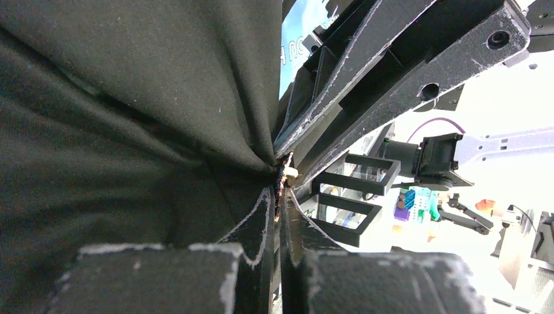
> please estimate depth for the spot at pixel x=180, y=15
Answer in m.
0.119 m
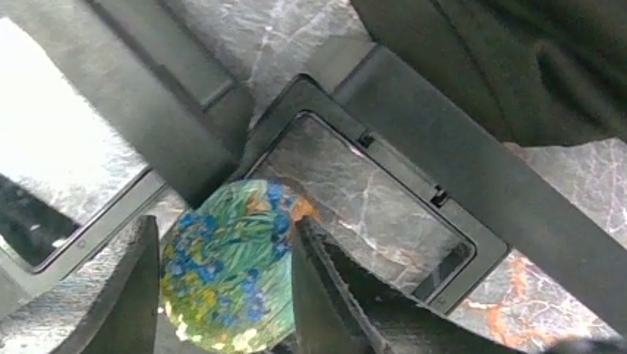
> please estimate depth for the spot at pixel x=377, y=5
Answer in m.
0.146 m
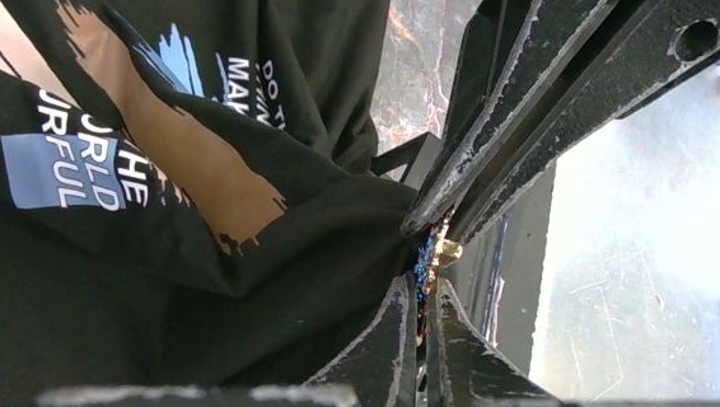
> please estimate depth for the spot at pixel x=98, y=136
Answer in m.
0.245 m
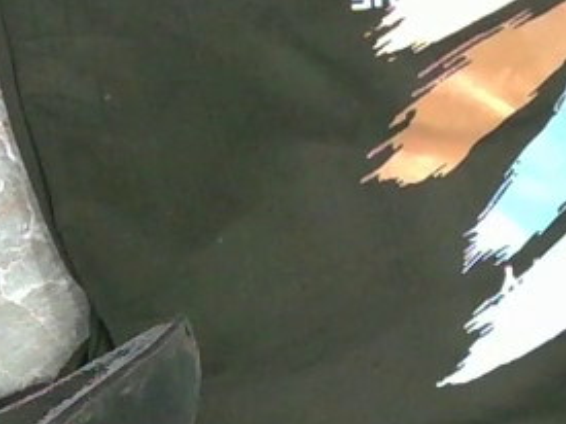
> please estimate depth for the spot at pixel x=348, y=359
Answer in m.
0.377 m
